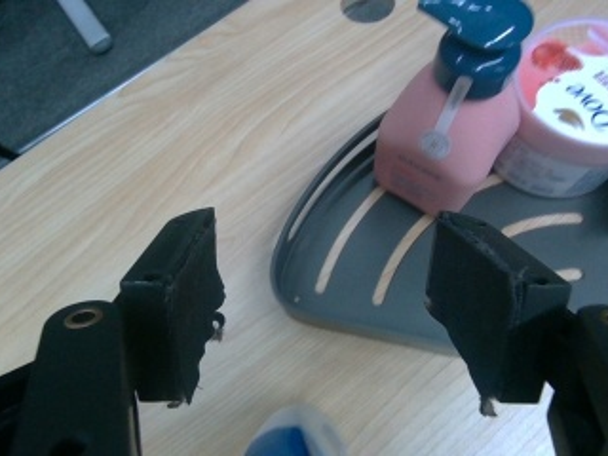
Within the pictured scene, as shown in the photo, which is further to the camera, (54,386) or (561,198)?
(561,198)

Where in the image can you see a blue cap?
[293, 437]

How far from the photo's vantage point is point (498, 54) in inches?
7.41

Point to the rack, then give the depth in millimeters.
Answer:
[360,293], 289 millimeters

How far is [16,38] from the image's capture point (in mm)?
1309

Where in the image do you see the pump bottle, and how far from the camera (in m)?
(443, 143), 0.226 m

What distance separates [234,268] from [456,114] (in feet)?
0.596

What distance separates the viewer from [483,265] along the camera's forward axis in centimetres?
8.4

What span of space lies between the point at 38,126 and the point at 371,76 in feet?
3.878

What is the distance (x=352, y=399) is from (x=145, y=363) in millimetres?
217

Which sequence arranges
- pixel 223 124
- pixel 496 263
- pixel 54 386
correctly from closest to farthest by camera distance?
pixel 54 386
pixel 496 263
pixel 223 124

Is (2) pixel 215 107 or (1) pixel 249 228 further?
(2) pixel 215 107

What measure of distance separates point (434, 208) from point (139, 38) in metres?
1.278

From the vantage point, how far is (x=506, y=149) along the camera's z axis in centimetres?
28.5

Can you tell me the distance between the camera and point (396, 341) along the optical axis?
0.854 ft

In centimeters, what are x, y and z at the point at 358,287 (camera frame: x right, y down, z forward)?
(3.7, 4.2, 29.0)

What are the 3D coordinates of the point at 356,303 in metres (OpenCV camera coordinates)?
(0.036, 0.052, 0.287)

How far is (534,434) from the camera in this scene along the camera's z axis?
251mm

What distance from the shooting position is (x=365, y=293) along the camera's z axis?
0.947 feet

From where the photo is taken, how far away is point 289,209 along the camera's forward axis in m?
0.318
